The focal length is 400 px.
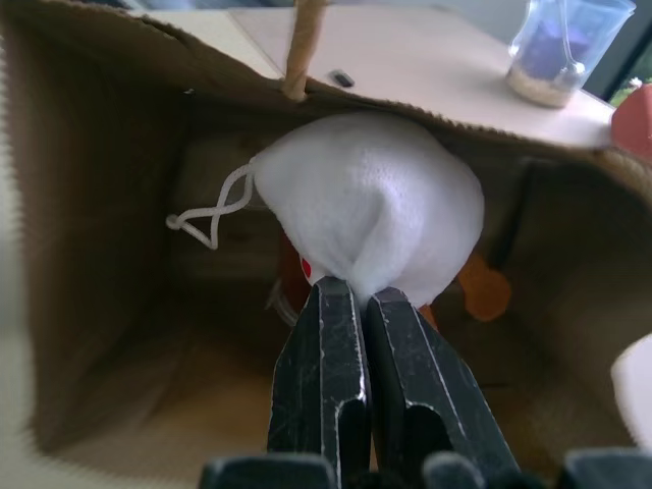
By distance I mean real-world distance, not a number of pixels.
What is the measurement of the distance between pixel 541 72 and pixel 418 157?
425 millimetres

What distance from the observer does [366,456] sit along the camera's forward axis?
0.060 m

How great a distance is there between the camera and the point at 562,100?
0.433m

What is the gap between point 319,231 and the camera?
9.4 cm

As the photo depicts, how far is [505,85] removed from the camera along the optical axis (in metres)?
0.459

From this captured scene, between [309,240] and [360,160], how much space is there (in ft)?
0.072

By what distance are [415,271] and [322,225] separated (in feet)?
0.081

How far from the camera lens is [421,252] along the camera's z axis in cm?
9.4

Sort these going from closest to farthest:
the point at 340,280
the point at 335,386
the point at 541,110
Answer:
1. the point at 335,386
2. the point at 340,280
3. the point at 541,110

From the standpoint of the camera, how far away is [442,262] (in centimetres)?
10.2

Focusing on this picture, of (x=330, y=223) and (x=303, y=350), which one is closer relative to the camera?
(x=303, y=350)

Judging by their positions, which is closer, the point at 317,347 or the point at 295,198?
the point at 317,347

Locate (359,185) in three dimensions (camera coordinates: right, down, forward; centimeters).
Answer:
(0.9, -1.3, 9.0)

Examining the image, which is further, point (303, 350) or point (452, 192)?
point (452, 192)

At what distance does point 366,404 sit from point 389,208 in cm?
4.3

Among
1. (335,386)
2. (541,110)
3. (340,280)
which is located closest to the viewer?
(335,386)

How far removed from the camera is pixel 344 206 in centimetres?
9.1

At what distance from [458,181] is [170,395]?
11.9 cm

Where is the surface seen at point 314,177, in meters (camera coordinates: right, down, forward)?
(-0.002, -0.016, 0.098)

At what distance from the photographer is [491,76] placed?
46.6 centimetres

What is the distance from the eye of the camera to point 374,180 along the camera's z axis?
0.089 meters

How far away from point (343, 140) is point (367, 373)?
59 millimetres

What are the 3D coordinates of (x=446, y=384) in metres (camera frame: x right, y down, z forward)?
(0.019, 0.021, 0.060)
